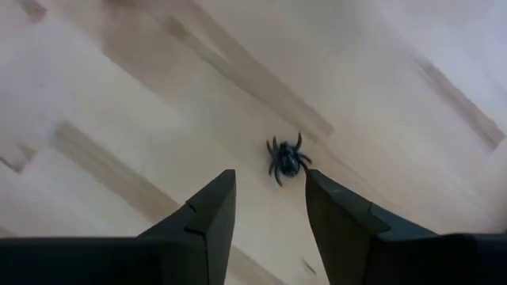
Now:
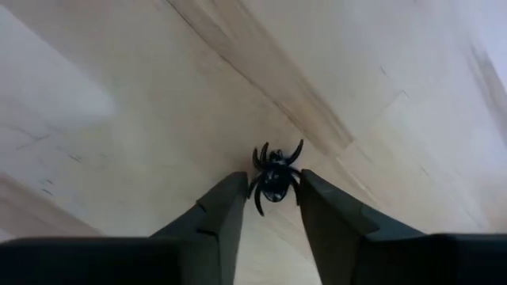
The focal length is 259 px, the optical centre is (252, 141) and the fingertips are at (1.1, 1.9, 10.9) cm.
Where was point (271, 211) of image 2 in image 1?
[288, 184]
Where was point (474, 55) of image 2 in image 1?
[418, 63]
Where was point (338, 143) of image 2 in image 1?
[323, 133]
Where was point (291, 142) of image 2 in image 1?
[290, 134]
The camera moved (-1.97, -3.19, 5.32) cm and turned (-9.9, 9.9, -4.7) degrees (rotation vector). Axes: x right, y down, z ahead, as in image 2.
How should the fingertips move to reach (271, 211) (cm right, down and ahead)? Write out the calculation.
Same point in image 1: (288, 184)
Lens distortion: small
Corrected for the turn = (288, 184) rotated by (9.9, -9.9, 4.7) degrees = (241, 140)
Disparity in y = 140 - 211 = -71 px
Pixels from centre = 140 - 141 = -1 px
Depth = (focal length × move down - pixels from centre × move ahead) / disparity = (259 × (-3.19) - (-1) × 5.32) / (-71) = (-826.21 - (-5.32)) / (-71) = -820.89 / (-71) = 11.6 cm
Right of the camera = (x - centre x) × depth / focal length = (271 - 252) × 11.6 / 259 = 0.9 cm
Down from the camera = (y - centre y) × depth / focal length = (211 - 141) × 11.6 / 259 = 3.1 cm
From the fingertips = (right, down, depth) - fingertips = (0.9, 3.1, 11.6) - (1.1, 1.9, 10.9) = (-0.2, 1.2, 0.7) cm
Between the fingers? maybe
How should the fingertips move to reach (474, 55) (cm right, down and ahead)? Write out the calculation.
Same point in image 1: (418, 63)
Lens distortion: small
Corrected for the turn = (418, 63) rotated by (9.9, -9.9, 4.7) degrees = (376, 33)
Disparity in x = 376 - 474 = -98 px
Pixels from centre = 376 - 252 = 124 px
Depth = (focal length × move right - pixels from centre × move ahead) / disparity = (259 × (-1.97) - 124 × 5.32) / (-98) = (-510.23 - 659.68) / (-98) = -1169.91 / (-98) = 11.9 cm
Right of the camera ≈ 10.4 cm
Down from the camera ≈ -4.0 cm
From the fingertips = (right, down, depth) - fingertips = (10.4, -4.0, 11.9) - (1.1, 1.9, 10.9) = (9.3, -5.9, 1.0) cm
Between the fingers? no
